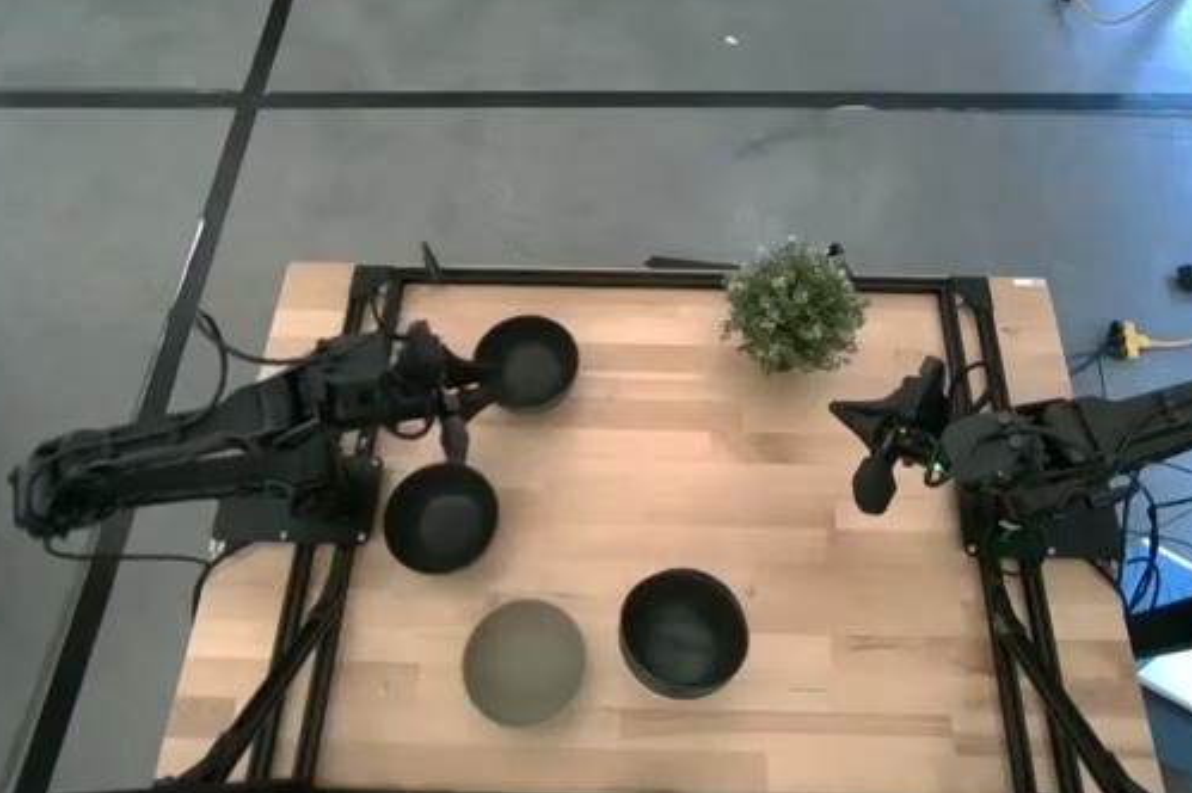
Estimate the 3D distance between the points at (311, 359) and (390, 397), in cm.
10.2
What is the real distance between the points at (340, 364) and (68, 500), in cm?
30.5
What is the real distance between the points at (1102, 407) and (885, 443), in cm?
20.7
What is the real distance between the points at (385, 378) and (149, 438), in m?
0.232
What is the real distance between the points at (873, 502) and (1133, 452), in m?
0.326
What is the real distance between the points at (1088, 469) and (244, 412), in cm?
83.3
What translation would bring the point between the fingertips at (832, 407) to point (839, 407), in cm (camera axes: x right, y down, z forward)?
0.6, 0.0, -0.8
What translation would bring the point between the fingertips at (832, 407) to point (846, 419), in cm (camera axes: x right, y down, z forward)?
1.1, 1.3, -2.1
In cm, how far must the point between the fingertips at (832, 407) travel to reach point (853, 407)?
2.8
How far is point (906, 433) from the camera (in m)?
0.746
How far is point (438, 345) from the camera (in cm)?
82.5
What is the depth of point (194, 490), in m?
0.850
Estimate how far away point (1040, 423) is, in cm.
74.2
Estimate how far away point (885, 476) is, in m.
0.775
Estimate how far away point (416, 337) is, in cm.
81.4
